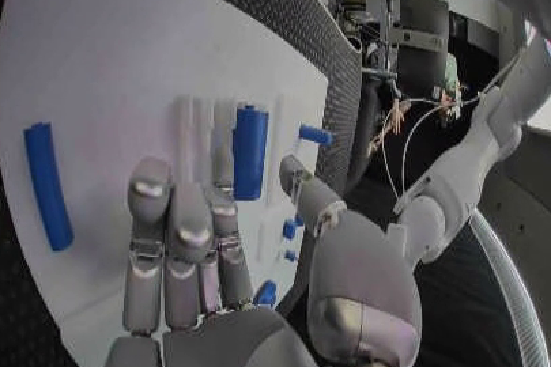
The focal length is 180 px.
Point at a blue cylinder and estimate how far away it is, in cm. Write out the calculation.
Location: (249, 135)
Edge pixels: (232, 151), (264, 154)
Size in the image = sqrt((264 - 232)^2 + (154 - 151)^2) = 32 px
Real size: about 2.5 cm
Depth = focal length * real size / size in the image = 180 * 2.5 / 32 = 14.1 cm
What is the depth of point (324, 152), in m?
0.364
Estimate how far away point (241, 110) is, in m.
0.129
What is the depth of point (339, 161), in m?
0.491
